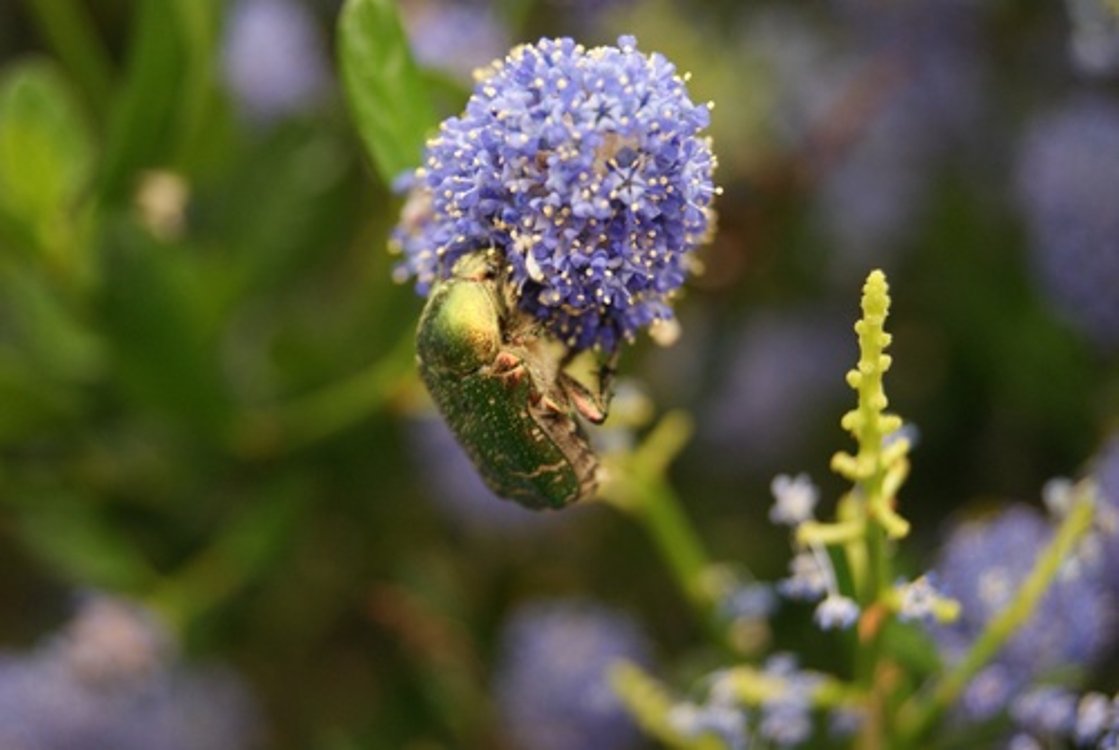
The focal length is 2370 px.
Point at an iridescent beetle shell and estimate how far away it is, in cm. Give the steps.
Pixel: (506, 388)
Endpoints: (448, 278), (567, 504)
Apparent span = sqrt((567 - 448)^2 + (504 - 278)^2) = 255 px
Real span ≈ 1.6 cm
Distance from the camera = focal length * real span / apparent span = 2370 * 1.6 / 255 = 14.9 cm
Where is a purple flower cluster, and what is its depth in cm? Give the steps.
Pixel: (569, 186)
Endpoints: (397, 231), (710, 153)
Apparent span = sqrt((710 - 397)^2 + (231 - 153)^2) = 323 px
Real span ≈ 2.0 cm
Distance from the camera = focal length * real span / apparent span = 2370 * 2.0 / 323 = 14.7 cm
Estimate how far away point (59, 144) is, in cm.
20.4
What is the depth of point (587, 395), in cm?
15.8
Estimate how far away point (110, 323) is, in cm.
21.1
